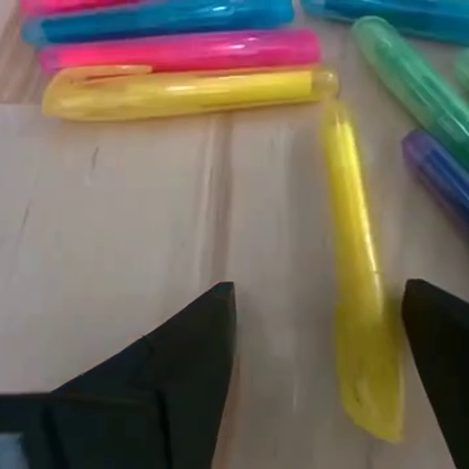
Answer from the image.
- my fingertips and the yellow marker at column 368, row 334: how far apart, in centimeters?
- 1.2 centimetres
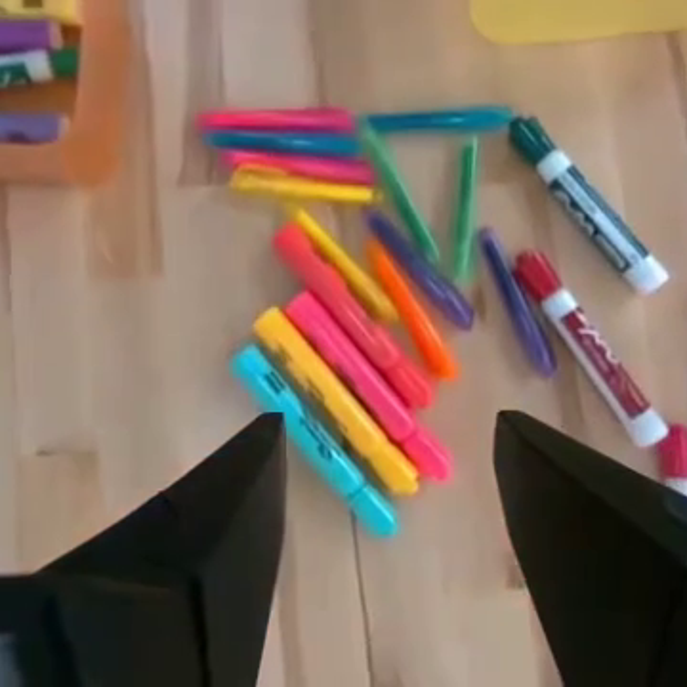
- my fingertips and the purple marker at column 434, row 285: how far apart?
A) 23.8 centimetres
B) 7.5 centimetres
C) 42.6 centimetres
D) 13.3 centimetres
- A
